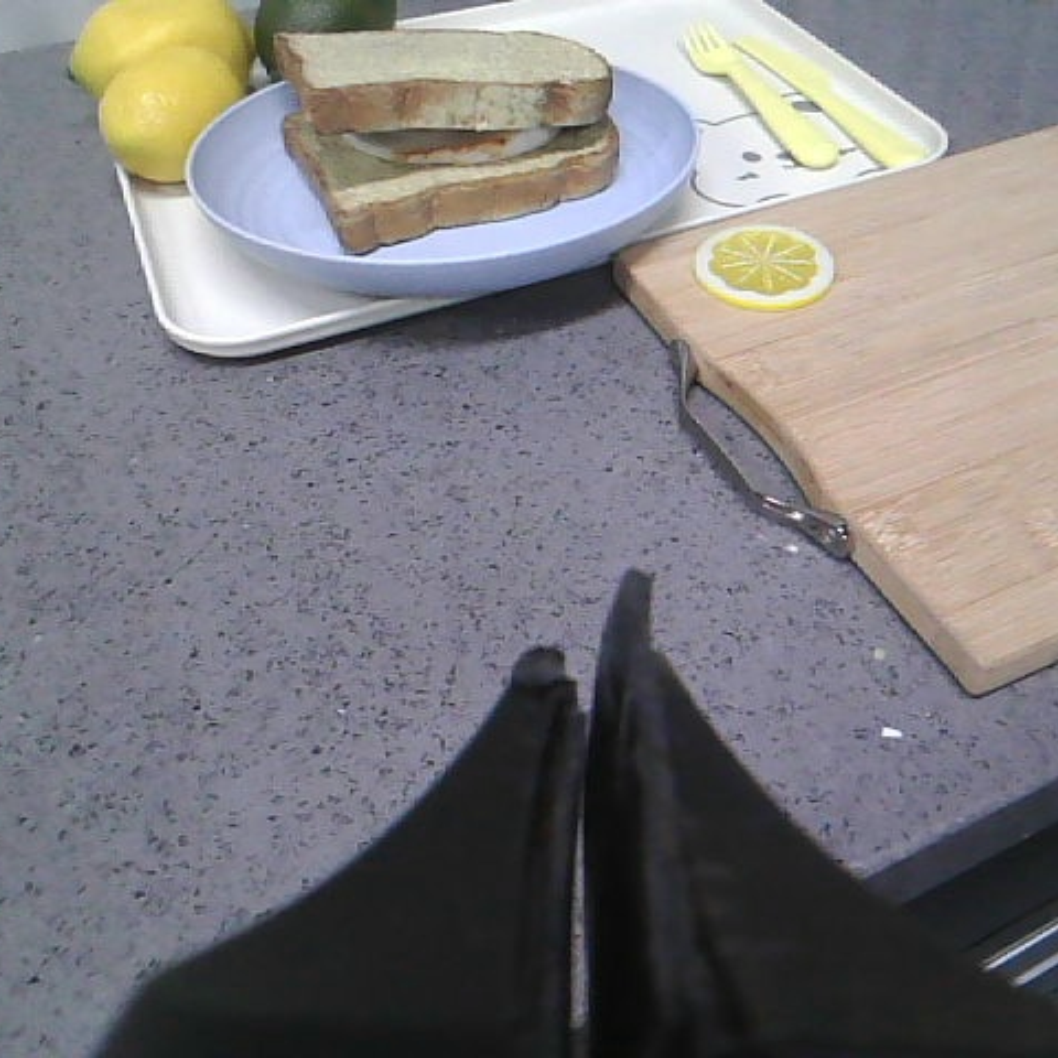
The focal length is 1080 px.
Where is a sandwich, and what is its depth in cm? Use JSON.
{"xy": [422, 131], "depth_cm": 46.0}
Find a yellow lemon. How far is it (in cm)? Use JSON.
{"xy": [157, 104], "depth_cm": 48.9}
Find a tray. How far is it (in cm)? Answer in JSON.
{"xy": [221, 303], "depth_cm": 45.4}
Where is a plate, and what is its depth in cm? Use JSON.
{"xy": [252, 192], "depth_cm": 49.1}
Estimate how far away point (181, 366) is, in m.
0.429
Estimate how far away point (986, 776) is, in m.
0.300
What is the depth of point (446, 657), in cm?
32.9
